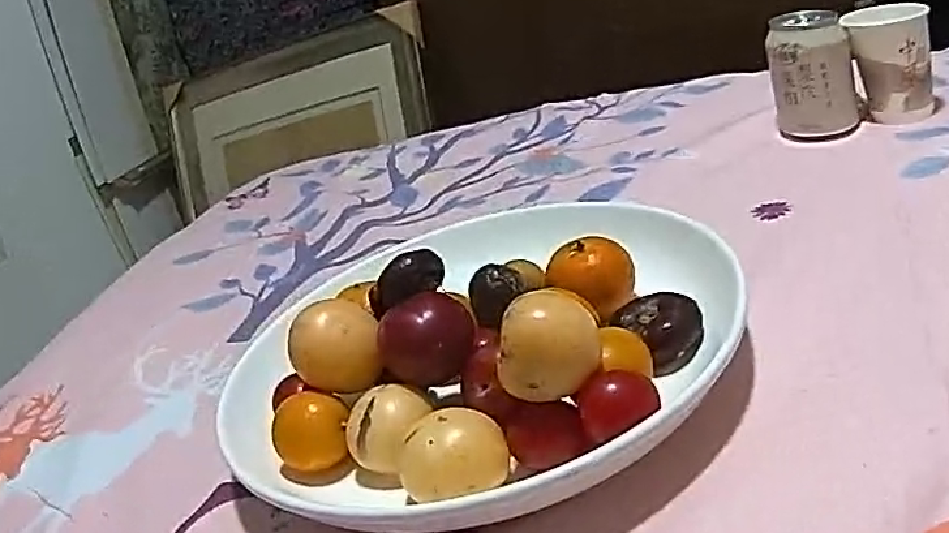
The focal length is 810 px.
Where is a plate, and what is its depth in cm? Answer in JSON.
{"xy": [675, 254], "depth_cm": 41.1}
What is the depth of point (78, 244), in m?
1.53
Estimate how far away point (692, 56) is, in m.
1.41
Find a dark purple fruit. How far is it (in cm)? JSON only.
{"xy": [661, 319], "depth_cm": 34.9}
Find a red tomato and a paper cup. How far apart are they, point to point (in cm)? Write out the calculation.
Red tomato: at (618, 402), depth ~ 29.2 cm
Paper cup: at (893, 55), depth ~ 53.1 cm
Offset in the image plane ~ 33.2 cm
Depth offset = 53.1 - 29.2 = 23.9 cm
Distance = sqrt(offset in the image plane**2 + depth offset**2) = sqrt(33.2**2 + 23.9**2) = 40.9 cm
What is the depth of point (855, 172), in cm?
50.3
